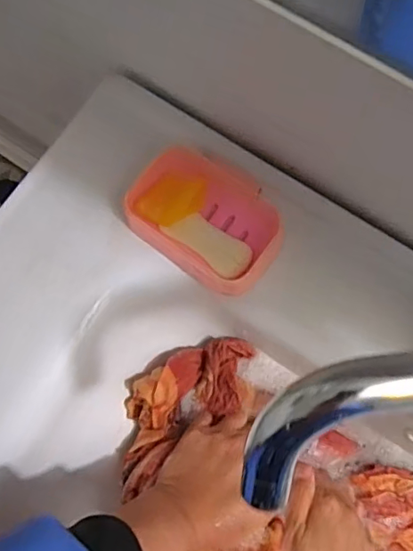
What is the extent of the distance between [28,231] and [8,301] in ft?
0.20

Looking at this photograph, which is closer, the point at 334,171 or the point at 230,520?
the point at 230,520

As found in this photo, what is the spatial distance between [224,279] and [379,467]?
22.1 cm

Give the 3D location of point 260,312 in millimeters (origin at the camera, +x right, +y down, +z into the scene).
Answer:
(49, 34, 486)

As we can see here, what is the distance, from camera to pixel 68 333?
45.1 cm

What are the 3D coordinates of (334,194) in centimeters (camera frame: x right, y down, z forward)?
(11.1, -7.0, 46.7)

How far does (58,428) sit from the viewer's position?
1.501 feet

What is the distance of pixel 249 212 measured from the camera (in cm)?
45.0

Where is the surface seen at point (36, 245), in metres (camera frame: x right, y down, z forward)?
(-0.141, -0.025, 0.457)

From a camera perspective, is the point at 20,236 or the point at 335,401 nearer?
the point at 335,401

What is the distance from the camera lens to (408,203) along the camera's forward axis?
44.2 cm

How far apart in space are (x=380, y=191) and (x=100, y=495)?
1.183 ft

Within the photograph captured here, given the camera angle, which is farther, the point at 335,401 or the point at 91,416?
the point at 91,416

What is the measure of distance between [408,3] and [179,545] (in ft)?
1.36

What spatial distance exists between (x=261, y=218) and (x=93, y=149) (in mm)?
156

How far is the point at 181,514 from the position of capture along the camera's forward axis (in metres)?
0.39

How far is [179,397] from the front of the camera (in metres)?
0.48

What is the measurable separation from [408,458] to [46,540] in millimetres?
334

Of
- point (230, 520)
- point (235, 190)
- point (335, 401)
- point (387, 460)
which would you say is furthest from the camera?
point (387, 460)

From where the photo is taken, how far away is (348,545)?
0.42m

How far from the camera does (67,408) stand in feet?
1.50

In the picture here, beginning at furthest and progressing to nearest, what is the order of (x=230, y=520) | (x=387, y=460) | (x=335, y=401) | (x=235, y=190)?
(x=387, y=460)
(x=235, y=190)
(x=230, y=520)
(x=335, y=401)

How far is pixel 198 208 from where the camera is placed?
44.6 centimetres
